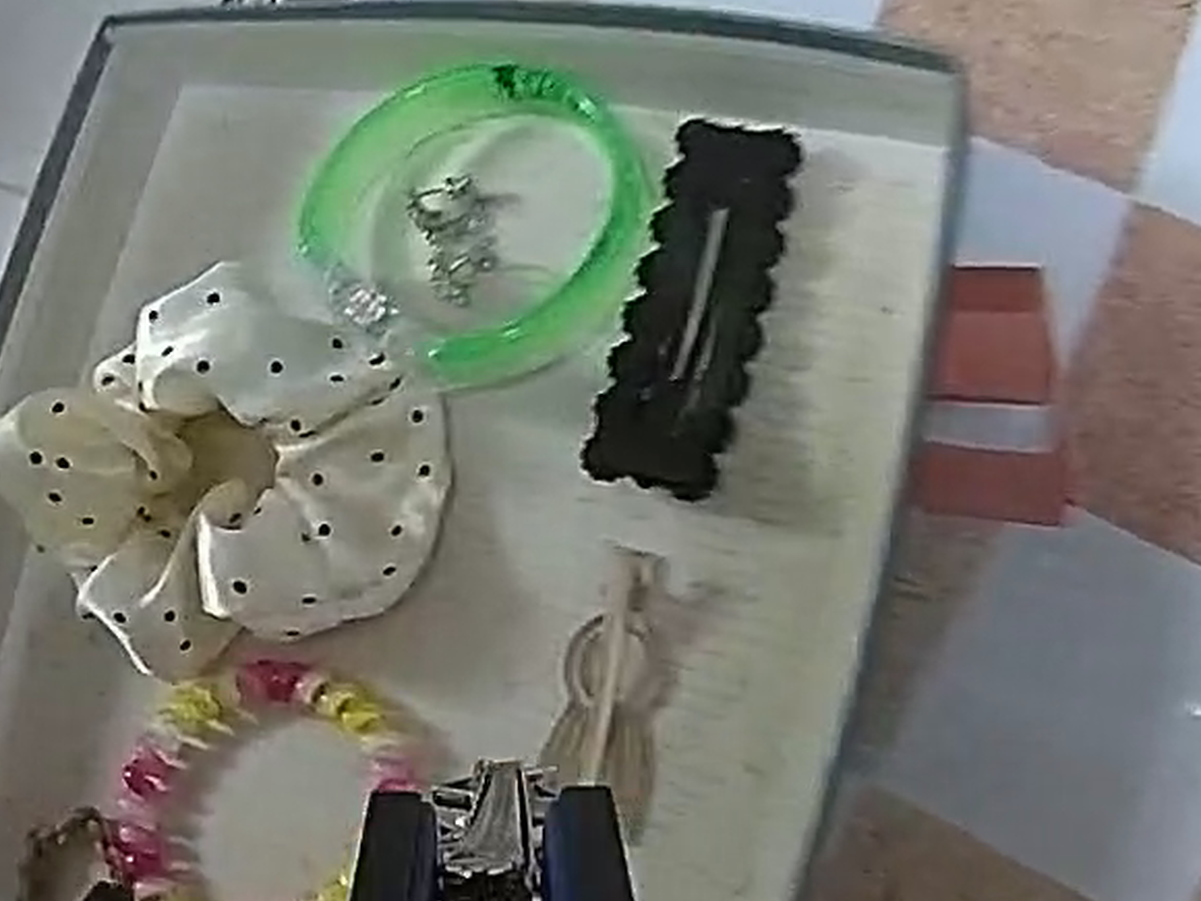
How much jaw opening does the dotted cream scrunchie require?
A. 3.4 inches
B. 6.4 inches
A. 3.4 inches
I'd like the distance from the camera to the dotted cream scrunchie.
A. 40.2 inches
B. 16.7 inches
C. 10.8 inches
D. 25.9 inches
C. 10.8 inches
